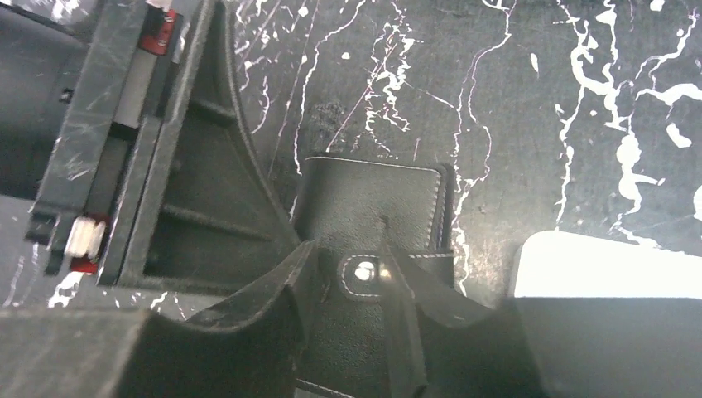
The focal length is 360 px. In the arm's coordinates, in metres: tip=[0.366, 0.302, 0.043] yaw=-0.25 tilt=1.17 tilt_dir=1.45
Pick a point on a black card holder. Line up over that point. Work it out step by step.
Black card holder: pixel (357, 192)
Where the gripper would land: (352, 251)
Offset right in the image ≈ 0.003 m
Offset up in the image ≈ 0.026 m
Image right, in the arm's axes = (cos(yaw), sin(yaw)) = (cos(-0.25), sin(-0.25)) = (0.969, -0.247)
Image up, in the arm's axes = (-sin(yaw), cos(yaw)) = (0.247, 0.969)
Move = offset right × image right + offset up × image up = 0.003 × (0.969, -0.247) + 0.026 × (0.247, 0.969) = (0.009, 0.024) m
Goal = tip + move = (0.366, 0.302) + (0.009, 0.024) = (0.375, 0.326) m
Distance to move = √(0.009² + 0.024²) = 0.026 m
Lined up before the move (within 0.02 m)? 0.026 ≥ 0.02, so no
